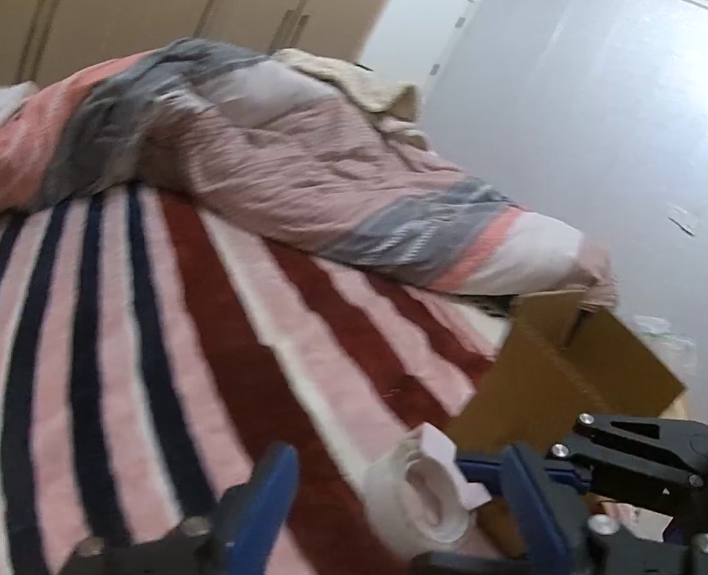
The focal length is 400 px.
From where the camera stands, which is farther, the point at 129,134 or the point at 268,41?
the point at 268,41

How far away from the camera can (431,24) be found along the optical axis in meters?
2.55

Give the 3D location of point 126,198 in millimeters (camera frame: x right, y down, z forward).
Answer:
(-414, -174, 617)

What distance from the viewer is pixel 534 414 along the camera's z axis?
0.817 feet

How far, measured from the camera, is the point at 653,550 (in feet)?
0.18

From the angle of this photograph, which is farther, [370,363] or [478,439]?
[370,363]

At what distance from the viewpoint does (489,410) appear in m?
0.29

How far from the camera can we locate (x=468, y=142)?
2.65m

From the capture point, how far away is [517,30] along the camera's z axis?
2.27 m

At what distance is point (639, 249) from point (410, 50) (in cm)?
217.7

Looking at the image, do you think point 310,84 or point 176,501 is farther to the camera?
point 310,84

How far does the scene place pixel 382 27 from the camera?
2.42m

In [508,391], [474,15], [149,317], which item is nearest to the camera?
[508,391]

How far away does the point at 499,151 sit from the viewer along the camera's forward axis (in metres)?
2.44

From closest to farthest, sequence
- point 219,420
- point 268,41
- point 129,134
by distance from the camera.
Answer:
point 219,420, point 129,134, point 268,41

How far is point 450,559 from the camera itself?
95 millimetres

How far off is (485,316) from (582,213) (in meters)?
1.76

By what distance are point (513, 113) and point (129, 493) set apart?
2.80 meters

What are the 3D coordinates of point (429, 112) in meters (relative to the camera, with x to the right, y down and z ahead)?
(0.577, -1.451, 2.954)

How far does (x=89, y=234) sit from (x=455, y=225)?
60.5 centimetres

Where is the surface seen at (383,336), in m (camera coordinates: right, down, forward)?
(0.037, 0.061, 0.483)

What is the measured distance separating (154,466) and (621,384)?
1.427ft

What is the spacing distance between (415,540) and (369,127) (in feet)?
3.08
